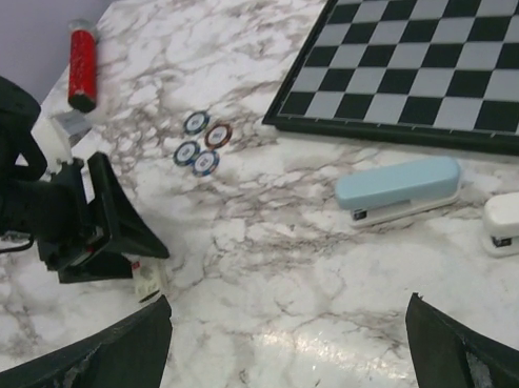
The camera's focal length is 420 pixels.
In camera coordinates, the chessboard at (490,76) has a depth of 38.2cm.
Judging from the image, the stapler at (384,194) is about 10.1cm long.
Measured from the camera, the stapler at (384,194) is 34.5cm away.
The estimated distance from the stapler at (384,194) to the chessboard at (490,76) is 16.2cm.
